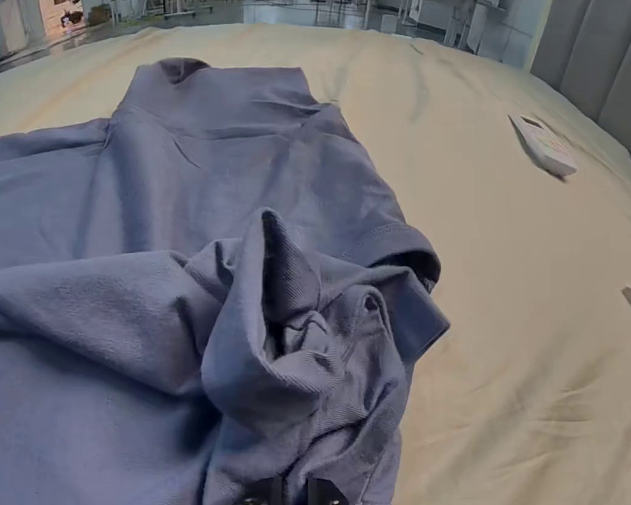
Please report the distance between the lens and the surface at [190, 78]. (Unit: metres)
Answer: About 0.277 m from the camera.
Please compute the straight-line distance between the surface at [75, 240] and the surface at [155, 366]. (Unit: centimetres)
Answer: The distance is about 10.6 cm.
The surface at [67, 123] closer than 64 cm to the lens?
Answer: Yes
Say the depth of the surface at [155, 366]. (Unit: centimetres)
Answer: About 10.8 cm.
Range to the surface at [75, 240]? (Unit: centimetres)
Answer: It's 16.3 cm away.
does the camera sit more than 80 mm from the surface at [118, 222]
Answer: Yes
